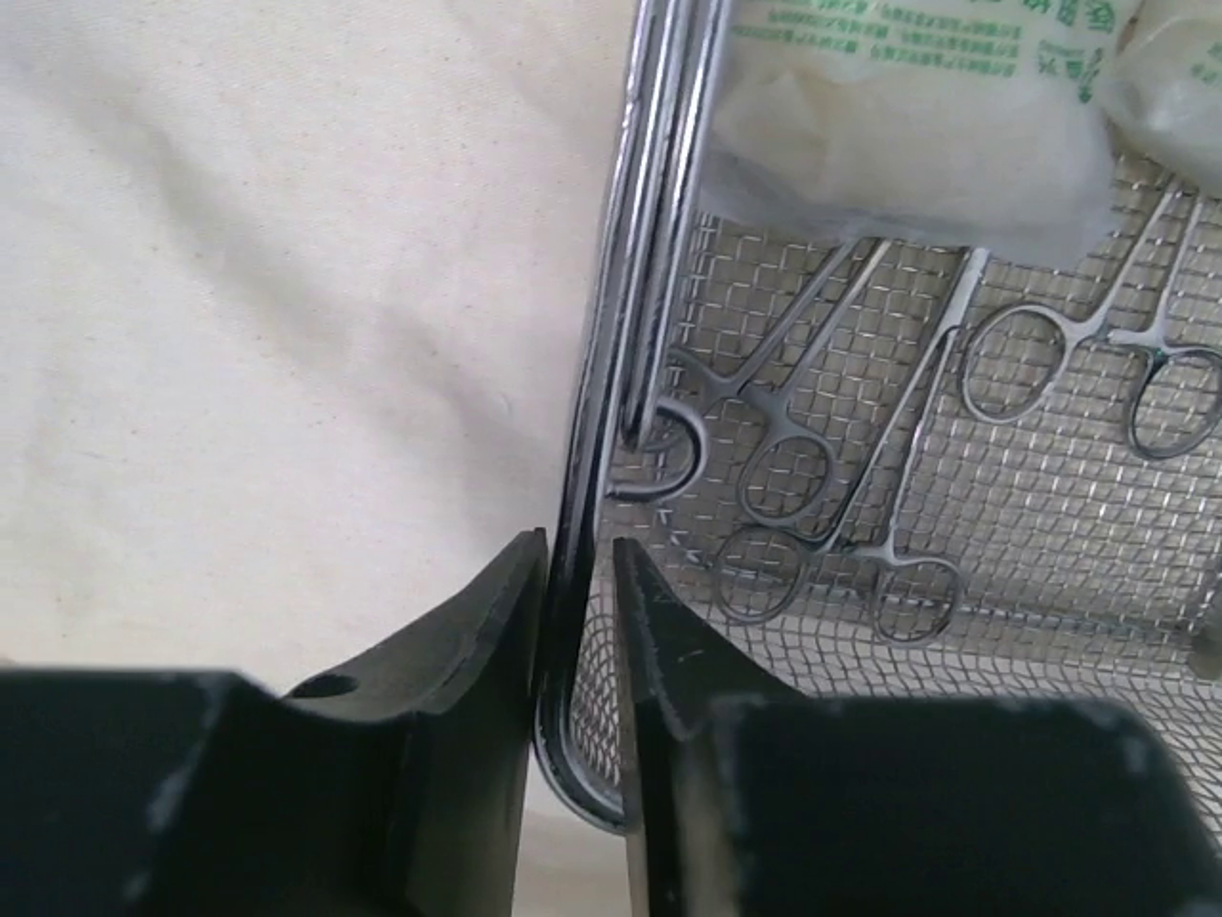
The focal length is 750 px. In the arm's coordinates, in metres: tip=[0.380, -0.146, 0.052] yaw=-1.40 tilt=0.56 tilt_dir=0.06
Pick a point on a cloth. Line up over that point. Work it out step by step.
Cloth: at (298, 228)
Where the gripper would land: (578, 552)
Gap right in the image ≈ -0.059 m
Gap up in the image ≈ 0.061 m
Image right, in the arm's axes = (cos(yaw), sin(yaw)) = (cos(-1.40), sin(-1.40)) = (0.170, -0.985)
Image up, in the arm's axes = (-sin(yaw), cos(yaw)) = (0.985, 0.170)
Move = gap right × image right + gap up × image up = -0.059 × (0.170, -0.985) + 0.061 × (0.985, 0.170) = (0.050, 0.068) m
Target = tip + move = (0.380, -0.146) + (0.050, 0.068) = (0.430, -0.078) m
Length of the move = √(0.050² + 0.068²) = 0.084 m
Lined up before the move (within 0.02 m)? 0.084 ≥ 0.02, so no
